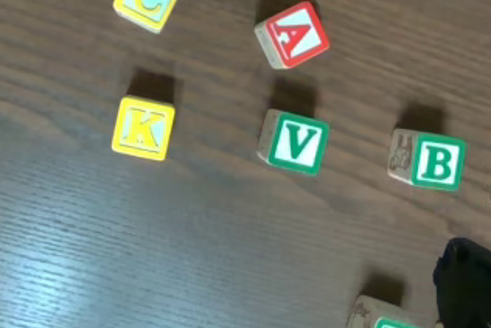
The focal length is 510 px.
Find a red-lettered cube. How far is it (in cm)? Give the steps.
Location: (294, 41)
Opposite edges: (265, 51), (320, 23)
Apparent span = √((320 − 265)² + (51 − 23)²) = 62 px
True span ≈ 3.4 cm
Depth = focal length × true span ÷ apparent span = 510 × 3.4 ÷ 62 = 28.0 cm
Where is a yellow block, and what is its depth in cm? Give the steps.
Location: (145, 120)
Opposite edges: (117, 123), (170, 134)
Apparent span = √((170 − 117)² + (134 − 123)²) = 54 px
True span ≈ 3.0 cm
Depth = focal length × true span ÷ apparent span = 510 × 3.0 ÷ 54 = 28.3 cm
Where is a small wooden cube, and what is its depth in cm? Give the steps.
Location: (294, 134)
Opposite edges: (286, 169), (299, 116)
Apparent span = √((299 − 286)² + (169 − 116)²) = 55 px
True span ≈ 3.1 cm
Depth = focal length × true span ÷ apparent span = 510 × 3.1 ÷ 55 = 28.7 cm
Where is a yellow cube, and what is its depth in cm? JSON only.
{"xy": [145, 2], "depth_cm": 27.5}
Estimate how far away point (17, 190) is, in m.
0.302
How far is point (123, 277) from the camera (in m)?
0.309
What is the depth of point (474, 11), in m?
0.320
